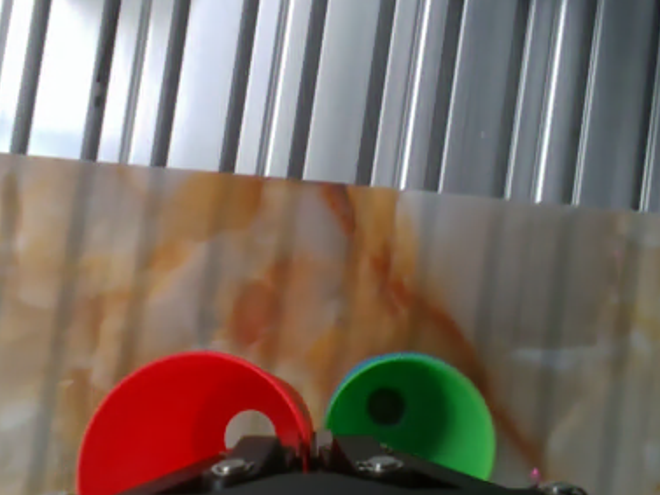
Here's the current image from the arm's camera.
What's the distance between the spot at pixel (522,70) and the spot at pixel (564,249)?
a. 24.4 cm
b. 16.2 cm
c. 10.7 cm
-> c
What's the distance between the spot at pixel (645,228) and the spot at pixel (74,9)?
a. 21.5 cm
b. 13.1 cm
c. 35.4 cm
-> c
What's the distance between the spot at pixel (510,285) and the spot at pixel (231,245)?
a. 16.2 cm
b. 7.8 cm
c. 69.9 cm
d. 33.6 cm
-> a
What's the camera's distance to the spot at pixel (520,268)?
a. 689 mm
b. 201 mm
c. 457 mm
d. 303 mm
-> c
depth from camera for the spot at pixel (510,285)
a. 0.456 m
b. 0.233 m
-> a
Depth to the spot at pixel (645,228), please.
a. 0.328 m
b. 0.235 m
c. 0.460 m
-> c
